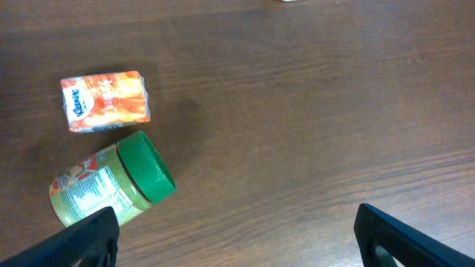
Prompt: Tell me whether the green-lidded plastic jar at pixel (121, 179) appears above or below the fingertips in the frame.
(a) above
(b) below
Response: (a)

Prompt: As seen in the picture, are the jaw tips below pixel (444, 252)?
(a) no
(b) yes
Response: (a)

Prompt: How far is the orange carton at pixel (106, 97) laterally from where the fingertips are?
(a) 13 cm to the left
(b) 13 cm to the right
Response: (a)

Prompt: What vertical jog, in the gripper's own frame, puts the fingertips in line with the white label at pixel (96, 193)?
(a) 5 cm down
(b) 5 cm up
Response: (a)

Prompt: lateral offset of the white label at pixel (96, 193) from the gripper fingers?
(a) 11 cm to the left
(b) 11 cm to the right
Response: (a)

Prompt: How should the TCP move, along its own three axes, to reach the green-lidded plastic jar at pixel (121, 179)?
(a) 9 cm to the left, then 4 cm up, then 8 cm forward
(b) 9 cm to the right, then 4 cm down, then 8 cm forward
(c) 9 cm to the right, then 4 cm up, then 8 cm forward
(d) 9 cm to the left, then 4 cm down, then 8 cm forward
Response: (d)

